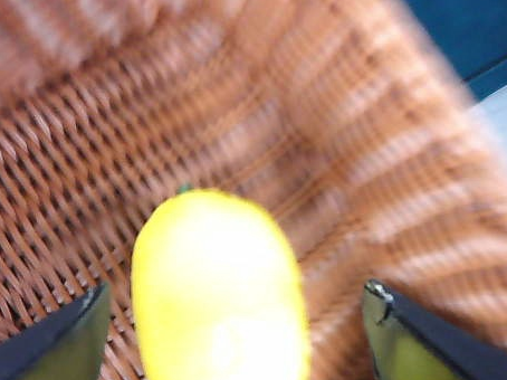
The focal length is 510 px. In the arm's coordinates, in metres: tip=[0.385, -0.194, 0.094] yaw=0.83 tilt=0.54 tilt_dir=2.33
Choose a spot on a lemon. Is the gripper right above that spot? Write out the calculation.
Lemon: pixel (241, 265)
Spot straight below the gripper: (232, 294)
Offset right in the image ≈ 0.002 m
Offset up in the image ≈ 0.010 m
Image right, in the arm's axes = (cos(yaw), sin(yaw)) = (cos(0.83), sin(0.83)) = (0.675, 0.738)
Image up, in the arm's axes = (-sin(yaw), cos(yaw)) = (-0.738, 0.675)
Move = offset right × image right + offset up × image up = 0.002 × (0.675, 0.738) + 0.010 × (-0.738, 0.675) = (-0.006, 0.008) m
Target = tip + move = (0.385, -0.194) + (-0.006, 0.008) = (0.379, -0.186) m
Distance to move = √((-0.006)² + 0.008²) = 0.010 m
Lined up (within 0.02 m)? 0.010 < 0.02, so yes
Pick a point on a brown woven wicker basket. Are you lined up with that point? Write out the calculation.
Brown woven wicker basket: pixel (69, 73)
Spot straight below the gripper: (232, 294)
Offset right in the image ≈ -0.066 m
Offset up in the image ≈ 0.090 m
Image right, in the arm's axes = (cos(yaw), sin(yaw)) = (cos(0.83), sin(0.83)) = (0.675, 0.738)
Image up, in the arm's axes = (-sin(yaw), cos(yaw)) = (-0.738, 0.675)
Move = offset right × image right + offset up × image up = -0.066 × (0.675, 0.738) + 0.090 × (-0.738, 0.675) = (-0.111, 0.012) m
Target = tip + move = (0.385, -0.194) + (-0.111, 0.012) = (0.274, -0.182) m
Distance to move = √((-0.111)² + 0.012²) = 0.112 m
Lined up (within 0.02 m)? 0.112 ≥ 0.02, so no
